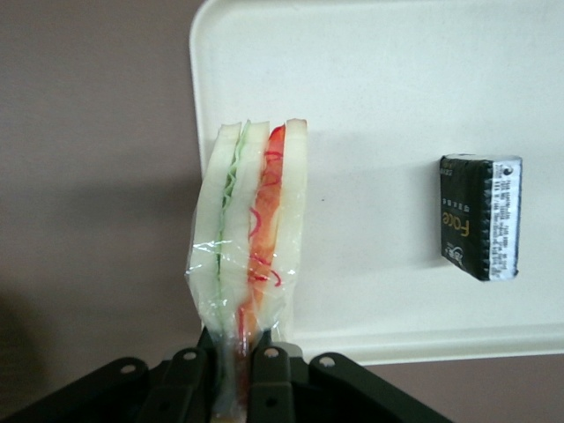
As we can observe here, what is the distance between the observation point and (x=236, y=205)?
164 millimetres

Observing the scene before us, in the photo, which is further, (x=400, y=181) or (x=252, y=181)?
(x=400, y=181)

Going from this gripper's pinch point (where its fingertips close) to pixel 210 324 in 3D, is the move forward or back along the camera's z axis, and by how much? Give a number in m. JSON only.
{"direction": "back", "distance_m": 0.024}

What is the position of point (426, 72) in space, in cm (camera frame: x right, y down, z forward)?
(9.6, -9.7, 23.0)

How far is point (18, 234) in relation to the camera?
25.2 centimetres

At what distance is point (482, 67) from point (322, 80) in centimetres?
10.9

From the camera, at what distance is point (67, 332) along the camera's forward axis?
0.883 feet

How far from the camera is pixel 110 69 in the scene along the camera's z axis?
0.752ft

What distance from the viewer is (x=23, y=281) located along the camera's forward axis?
0.26m

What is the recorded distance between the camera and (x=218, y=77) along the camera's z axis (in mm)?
229

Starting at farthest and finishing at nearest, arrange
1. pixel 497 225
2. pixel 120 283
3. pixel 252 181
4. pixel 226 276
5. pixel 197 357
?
pixel 120 283, pixel 497 225, pixel 252 181, pixel 226 276, pixel 197 357

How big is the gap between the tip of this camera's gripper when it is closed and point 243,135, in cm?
10.1

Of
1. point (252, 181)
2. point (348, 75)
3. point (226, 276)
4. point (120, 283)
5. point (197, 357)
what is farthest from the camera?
point (120, 283)

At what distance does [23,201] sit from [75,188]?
0.04m

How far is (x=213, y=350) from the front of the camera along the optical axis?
0.13m

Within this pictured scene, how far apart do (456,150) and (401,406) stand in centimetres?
20.2

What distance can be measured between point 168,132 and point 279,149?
101 mm

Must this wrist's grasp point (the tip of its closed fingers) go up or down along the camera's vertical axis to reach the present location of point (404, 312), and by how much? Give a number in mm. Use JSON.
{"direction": "down", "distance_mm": 23}

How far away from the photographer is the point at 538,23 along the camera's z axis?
225 mm

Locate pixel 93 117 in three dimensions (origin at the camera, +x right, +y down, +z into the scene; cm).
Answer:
(-13.2, -6.8, 23.6)

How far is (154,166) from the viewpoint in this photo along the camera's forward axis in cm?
24.3

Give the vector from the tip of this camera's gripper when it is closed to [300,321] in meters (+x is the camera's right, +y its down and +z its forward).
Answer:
(0.024, 0.029, 0.102)

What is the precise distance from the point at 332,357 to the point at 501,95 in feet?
0.73

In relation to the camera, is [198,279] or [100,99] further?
[100,99]

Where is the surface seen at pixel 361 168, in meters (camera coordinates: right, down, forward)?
(0.055, -0.034, 0.243)

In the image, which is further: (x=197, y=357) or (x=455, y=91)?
(x=455, y=91)

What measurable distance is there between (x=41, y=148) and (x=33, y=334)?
0.15 meters
